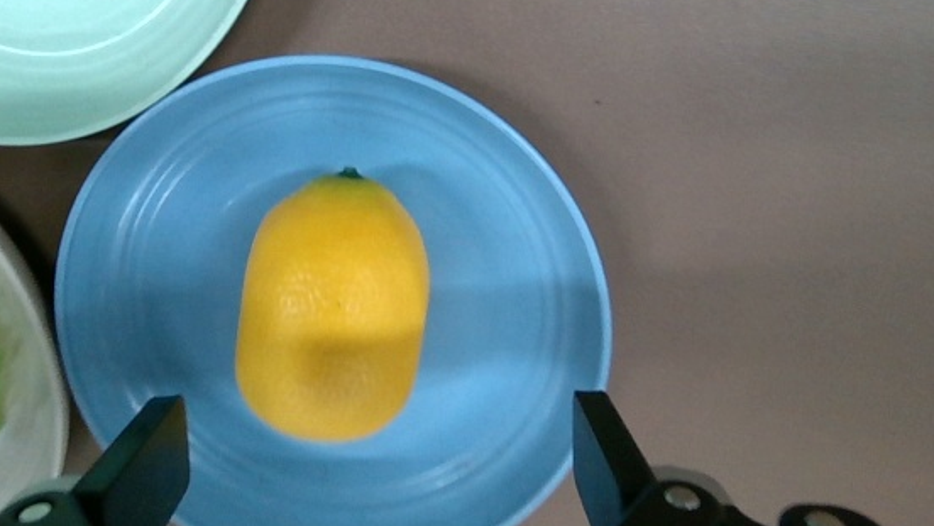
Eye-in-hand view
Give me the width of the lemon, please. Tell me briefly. Something like 0.056 meters.
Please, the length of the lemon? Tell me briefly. About 0.082 meters, I think.
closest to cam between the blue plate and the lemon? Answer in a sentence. The lemon is closer to the camera.
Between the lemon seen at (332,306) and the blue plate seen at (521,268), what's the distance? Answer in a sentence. I get 0.078 meters.
